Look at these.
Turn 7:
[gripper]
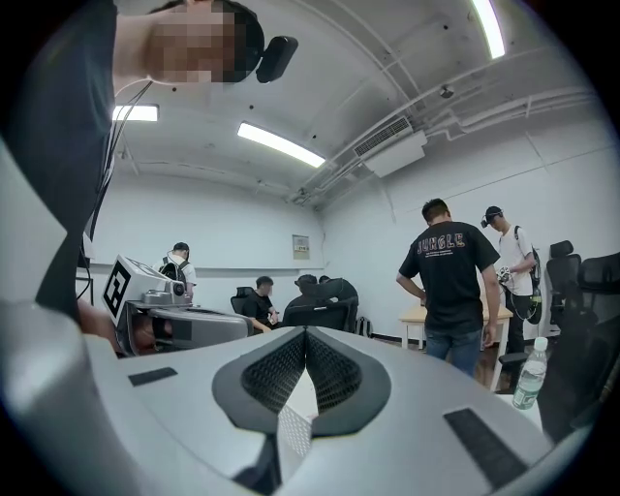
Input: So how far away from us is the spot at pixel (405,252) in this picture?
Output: Somewhere near 2.15 metres.
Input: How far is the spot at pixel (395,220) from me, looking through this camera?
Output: It's 2.30 metres away.
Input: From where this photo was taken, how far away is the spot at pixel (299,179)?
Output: It's roughly 2.94 metres from the lens.
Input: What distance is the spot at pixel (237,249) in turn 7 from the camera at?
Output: The spot at pixel (237,249) in turn 7 sits about 2.48 metres away.
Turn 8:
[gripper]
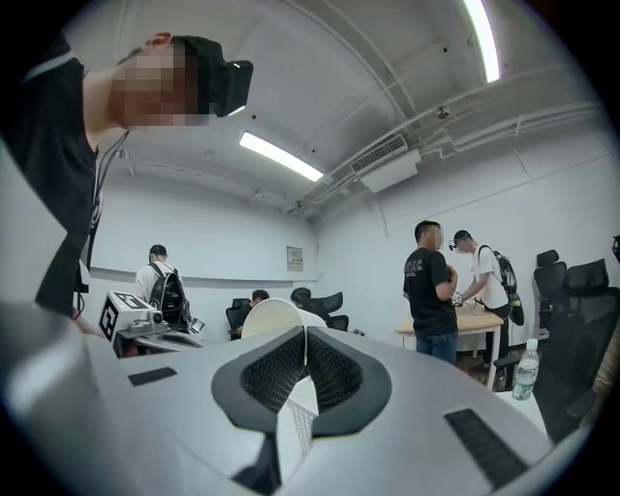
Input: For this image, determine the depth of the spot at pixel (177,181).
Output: Roughly 1.93 metres.
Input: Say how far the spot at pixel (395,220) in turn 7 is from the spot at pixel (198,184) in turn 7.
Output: roughly 3.59 metres
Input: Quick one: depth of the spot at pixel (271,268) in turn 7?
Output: Around 2.81 metres.
